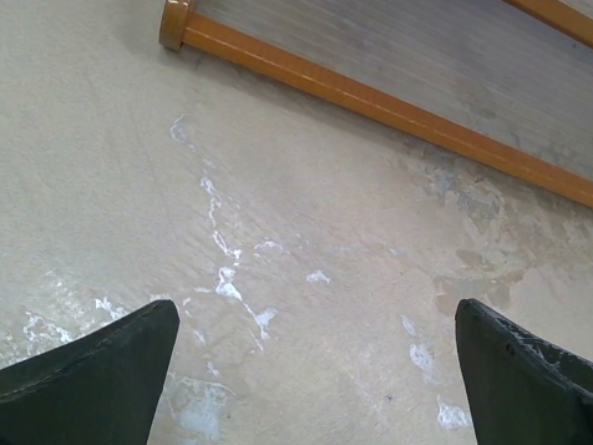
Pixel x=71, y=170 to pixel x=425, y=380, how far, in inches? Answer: around 8.3 inches
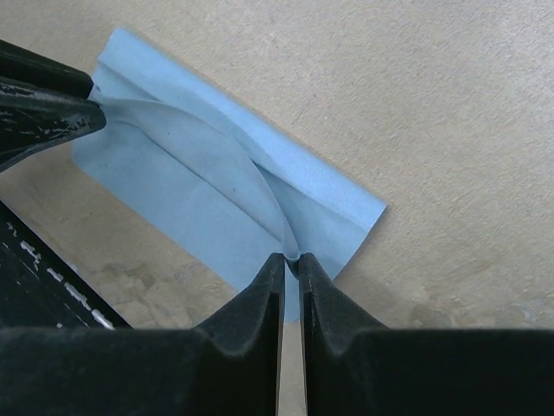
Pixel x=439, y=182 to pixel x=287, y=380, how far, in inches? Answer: around 4.3 inches
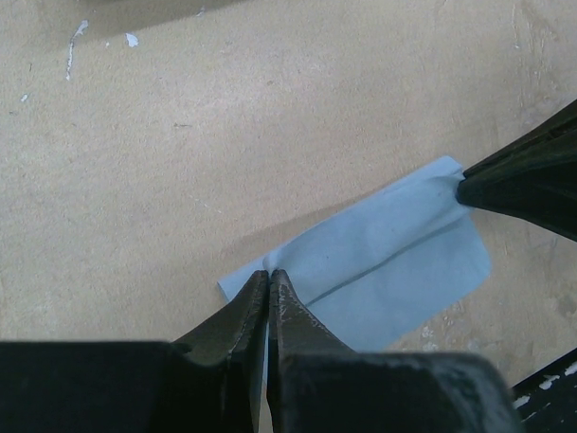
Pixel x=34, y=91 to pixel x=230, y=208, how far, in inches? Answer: around 3.9 inches
